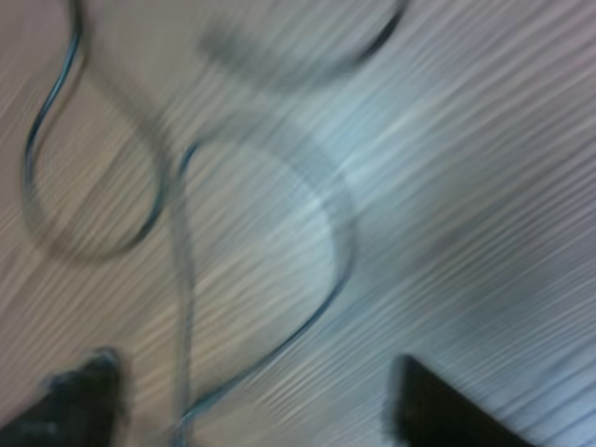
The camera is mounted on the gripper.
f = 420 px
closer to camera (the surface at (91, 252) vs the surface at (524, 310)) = the surface at (524, 310)
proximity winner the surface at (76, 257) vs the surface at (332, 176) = the surface at (332, 176)
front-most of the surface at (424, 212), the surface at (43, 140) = the surface at (424, 212)
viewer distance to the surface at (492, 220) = 0.25 meters
